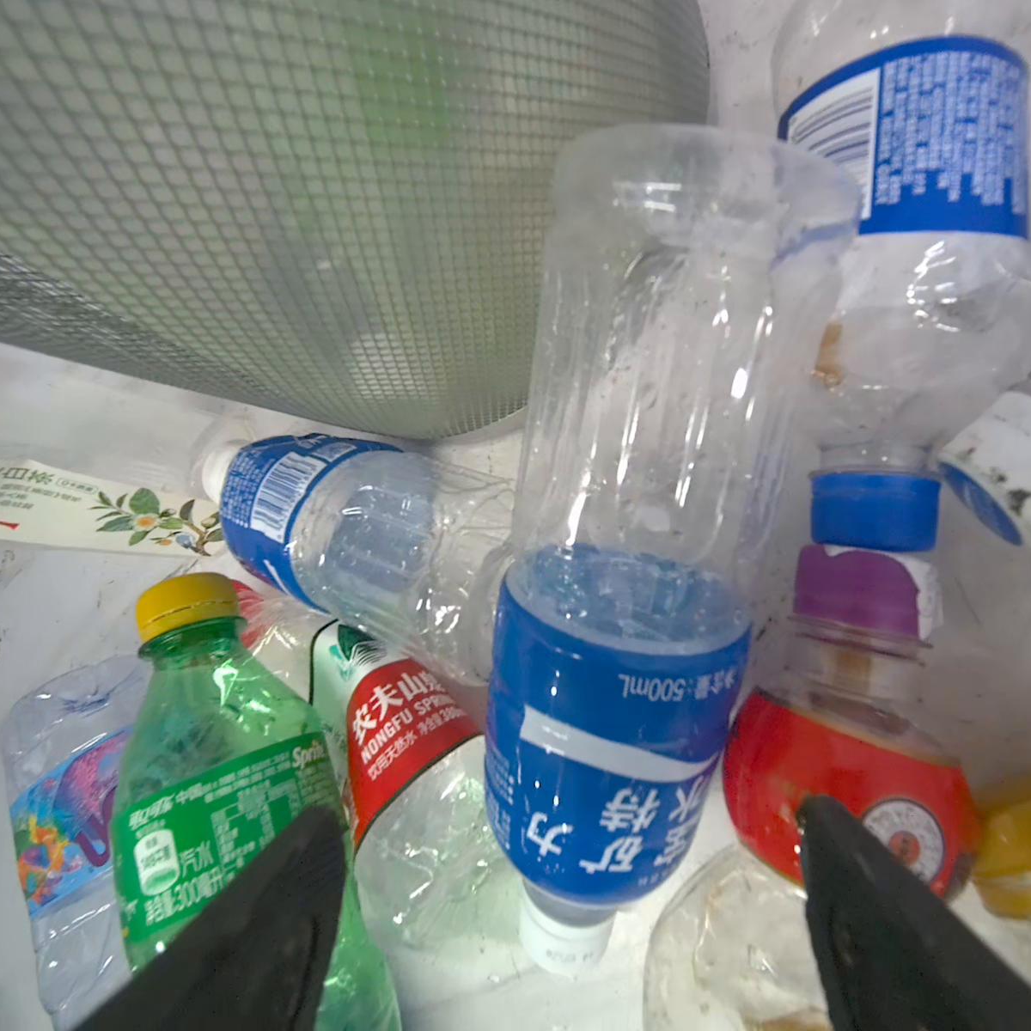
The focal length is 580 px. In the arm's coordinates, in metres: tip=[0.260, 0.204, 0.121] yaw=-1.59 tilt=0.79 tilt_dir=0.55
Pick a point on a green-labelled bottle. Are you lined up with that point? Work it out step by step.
Green-labelled bottle: at (226, 767)
Spot straight below the gripper: (647, 766)
Gap right in the image ≈ -0.118 m
Gap up in the image ≈ -0.008 m
Image right, in the arm's axes = (cos(yaw), sin(yaw)) = (cos(-1.59), sin(-1.59)) = (-0.019, -1.000)
Image up, in the arm's axes = (-sin(yaw), cos(yaw)) = (1.000, -0.019)
Move = gap right × image right + gap up × image up = -0.118 × (-0.019, -1.000) + (-0.008) × (1.000, -0.019) = (-0.006, 0.118) m
Target = tip + move = (0.260, 0.204) + (-0.006, 0.118) = (0.254, 0.322) m
Distance to move = √((-0.006)² + 0.118²) = 0.118 m
Lined up (within 0.02 m)? 0.118 ≥ 0.02, so no
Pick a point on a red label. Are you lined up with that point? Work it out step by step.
Red label: at (793, 760)
Spot straight below the gripper: (647, 766)
Gap right in the image ≈ 0.030 m
Gap up in the image ≈ 0.002 m
Image right, in the arm's axes = (cos(yaw), sin(yaw)) = (cos(-1.59), sin(-1.59)) = (-0.019, -1.000)
Image up, in the arm's axes = (-sin(yaw), cos(yaw)) = (1.000, -0.019)
Move = gap right × image right + gap up × image up = 0.030 × (-0.019, -1.000) + 0.002 × (1.000, -0.019) = (0.001, -0.030) m
Target = tip + move = (0.260, 0.204) + (0.001, -0.030) = (0.261, 0.174) m
Distance to move = √(0.001² + (-0.030)²) = 0.030 m
Lined up (within 0.02 m)? 0.030 ≥ 0.02, so no
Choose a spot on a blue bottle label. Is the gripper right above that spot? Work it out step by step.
Blue bottle label: at (277, 466)
Spot straight below the gripper: (647, 766)
Gap right in the image ≈ -0.133 m
Gap up in the image ≈ 0.079 m
Image right, in the arm's axes = (cos(yaw), sin(yaw)) = (cos(-1.59), sin(-1.59)) = (-0.019, -1.000)
Image up, in the arm's axes = (-sin(yaw), cos(yaw)) = (1.000, -0.019)
Move = gap right × image right + gap up × image up = -0.133 × (-0.019, -1.000) + 0.079 × (1.000, -0.019) = (0.082, 0.131) m
Target = tip + move = (0.260, 0.204) + (0.082, 0.131) = (0.342, 0.335) m
Distance to move = √(0.082² + 0.131²) = 0.155 m
Lined up (within 0.02 m)? 0.155 ≥ 0.02, so no
